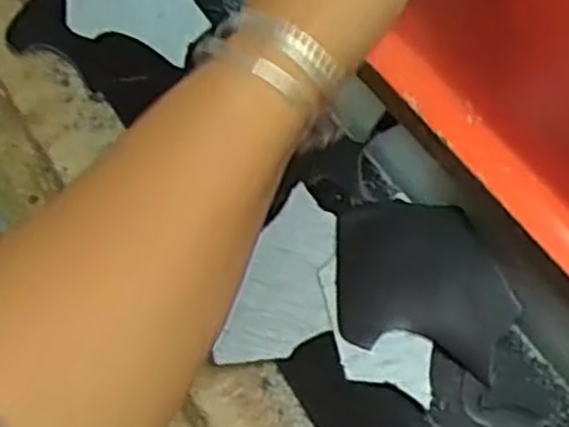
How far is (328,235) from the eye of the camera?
53.1 centimetres

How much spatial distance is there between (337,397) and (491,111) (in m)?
0.19

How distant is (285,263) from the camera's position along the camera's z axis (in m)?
0.52

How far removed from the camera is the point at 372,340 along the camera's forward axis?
489 millimetres

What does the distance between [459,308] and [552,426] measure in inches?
3.37

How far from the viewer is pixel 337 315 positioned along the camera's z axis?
500mm

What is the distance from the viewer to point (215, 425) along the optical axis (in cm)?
45.6

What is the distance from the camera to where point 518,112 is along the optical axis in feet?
1.50

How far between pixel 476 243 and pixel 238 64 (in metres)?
0.25

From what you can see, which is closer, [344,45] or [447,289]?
[344,45]

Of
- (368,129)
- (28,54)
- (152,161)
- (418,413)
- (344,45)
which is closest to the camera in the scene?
(152,161)

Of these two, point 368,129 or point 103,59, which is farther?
point 103,59

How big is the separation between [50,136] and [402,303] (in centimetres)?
26.8

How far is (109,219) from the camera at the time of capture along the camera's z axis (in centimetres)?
25.9

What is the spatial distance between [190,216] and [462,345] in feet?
0.84

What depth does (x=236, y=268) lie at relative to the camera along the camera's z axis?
307 millimetres

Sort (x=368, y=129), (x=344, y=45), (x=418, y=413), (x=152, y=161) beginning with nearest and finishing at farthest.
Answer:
(x=152, y=161)
(x=344, y=45)
(x=418, y=413)
(x=368, y=129)

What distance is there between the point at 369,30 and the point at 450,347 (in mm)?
235

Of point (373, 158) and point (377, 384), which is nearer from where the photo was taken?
point (377, 384)

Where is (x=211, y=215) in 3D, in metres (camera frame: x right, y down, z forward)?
(-0.026, 0.001, 0.289)

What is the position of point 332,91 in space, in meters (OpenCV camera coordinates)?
(0.019, -0.048, 0.317)

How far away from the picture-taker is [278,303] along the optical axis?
0.49 metres

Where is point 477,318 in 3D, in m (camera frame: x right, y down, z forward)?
(0.117, 0.063, 0.486)
